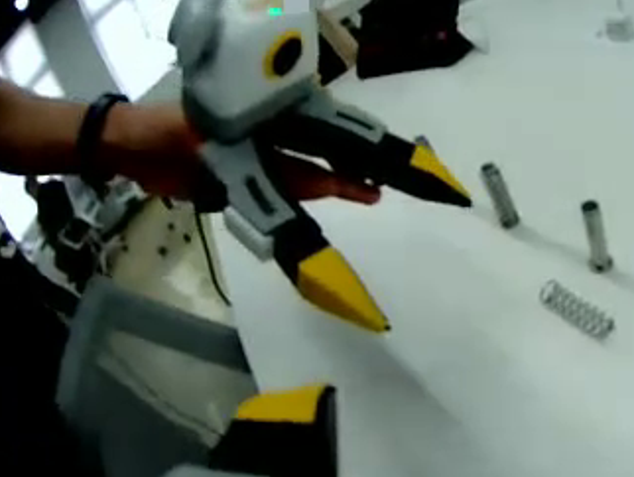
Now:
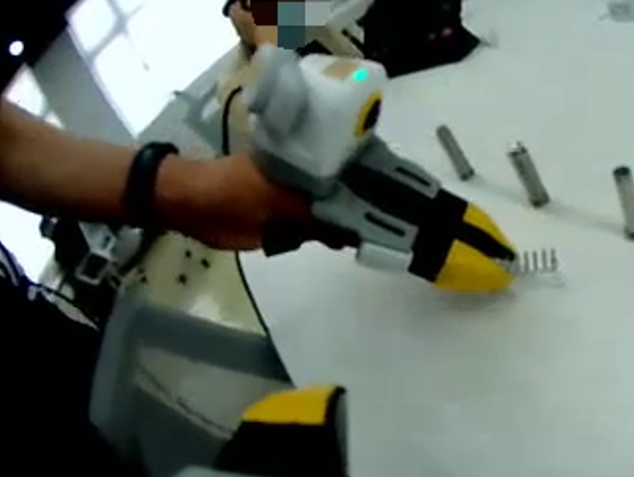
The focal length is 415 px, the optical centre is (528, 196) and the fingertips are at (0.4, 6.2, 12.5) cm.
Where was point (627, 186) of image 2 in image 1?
[594, 219]
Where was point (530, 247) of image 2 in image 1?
[498, 267]
